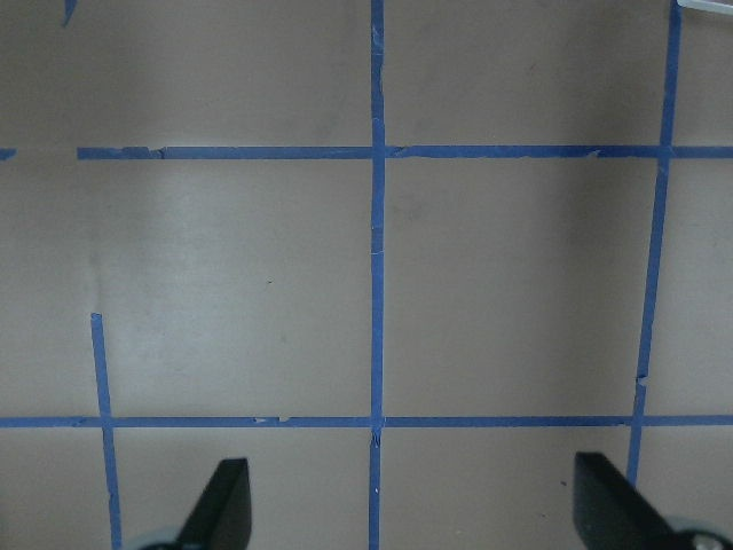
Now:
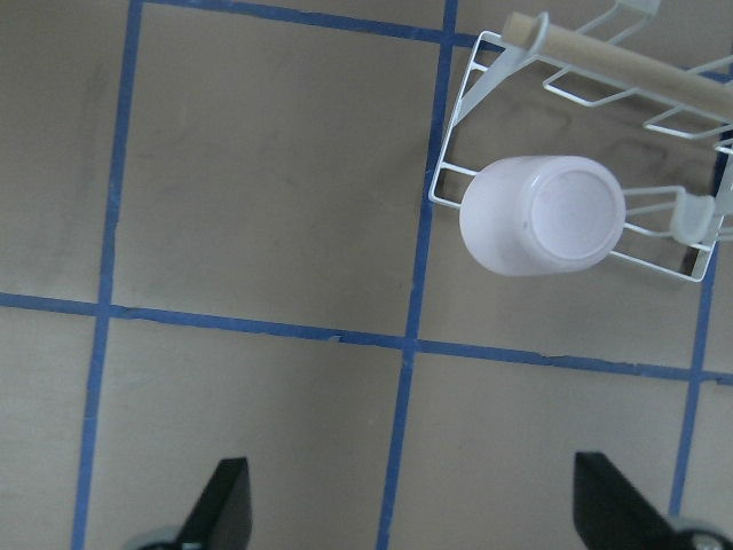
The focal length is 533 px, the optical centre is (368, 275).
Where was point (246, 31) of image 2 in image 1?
out of view
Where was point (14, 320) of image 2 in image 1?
[300, 171]
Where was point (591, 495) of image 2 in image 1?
on the gripper
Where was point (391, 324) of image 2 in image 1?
[646, 134]
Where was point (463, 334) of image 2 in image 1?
[715, 135]
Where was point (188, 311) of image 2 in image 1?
[455, 144]
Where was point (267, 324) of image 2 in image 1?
[528, 148]
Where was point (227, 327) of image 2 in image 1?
[491, 155]
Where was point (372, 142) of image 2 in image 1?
out of view
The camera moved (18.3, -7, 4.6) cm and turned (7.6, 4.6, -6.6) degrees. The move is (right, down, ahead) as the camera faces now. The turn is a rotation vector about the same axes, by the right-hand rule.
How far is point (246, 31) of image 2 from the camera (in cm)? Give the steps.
Match in image 1: out of view, so can't triangulate
Depth by eye ≈ 40.1 cm
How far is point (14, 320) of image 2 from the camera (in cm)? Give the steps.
Match in image 1: (300, 171)
Lens distortion: small
Corrected for the turn = (300, 171) rotated by (-7.6, -4.6, 6.6) degrees = (266, 232)
Parallax in x = 266 - 14 = 252 px
Pixels from centre = 266 - 368 = -102 px
Depth = (focal length · move right - pixels from centre · move ahead) / parallax = (533 · 18.3 - (-102) · 4.6) / 252 = (9753.9 - (-469.2)) / 252 = 10223.1 / 252 = 40.6 cm
